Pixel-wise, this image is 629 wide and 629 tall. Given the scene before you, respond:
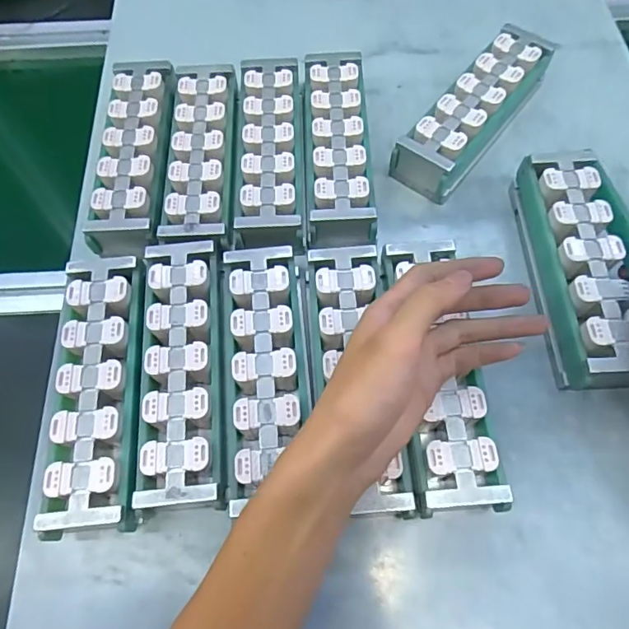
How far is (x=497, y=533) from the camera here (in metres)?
0.333

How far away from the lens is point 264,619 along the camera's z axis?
0.253 m

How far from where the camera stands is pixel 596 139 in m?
0.477

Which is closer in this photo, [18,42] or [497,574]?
[497,574]

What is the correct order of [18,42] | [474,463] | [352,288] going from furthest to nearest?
[18,42]
[352,288]
[474,463]

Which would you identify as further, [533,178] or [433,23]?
[433,23]

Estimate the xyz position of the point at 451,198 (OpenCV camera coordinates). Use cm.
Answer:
(12.5, -10.6, 44.7)

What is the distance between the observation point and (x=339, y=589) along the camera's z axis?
32.0 centimetres

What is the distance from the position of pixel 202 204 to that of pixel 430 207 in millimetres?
201

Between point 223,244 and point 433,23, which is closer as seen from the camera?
point 223,244

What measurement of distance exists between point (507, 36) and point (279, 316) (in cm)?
36.0

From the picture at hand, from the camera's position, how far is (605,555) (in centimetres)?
32.8

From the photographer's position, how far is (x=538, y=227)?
0.402 m

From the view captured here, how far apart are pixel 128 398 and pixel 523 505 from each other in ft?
0.929

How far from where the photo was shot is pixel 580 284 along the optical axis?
0.357m

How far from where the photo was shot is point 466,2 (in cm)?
55.5

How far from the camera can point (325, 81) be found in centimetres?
45.3

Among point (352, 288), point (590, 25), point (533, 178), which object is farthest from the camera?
point (590, 25)

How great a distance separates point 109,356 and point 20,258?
0.566m

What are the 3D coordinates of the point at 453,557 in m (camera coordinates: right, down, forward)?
(0.093, 0.162, 0.329)

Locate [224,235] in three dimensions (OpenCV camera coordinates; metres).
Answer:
(-0.072, -0.062, 0.391)

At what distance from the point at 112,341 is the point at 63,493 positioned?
0.337 feet

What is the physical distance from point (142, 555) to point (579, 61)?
61.5cm
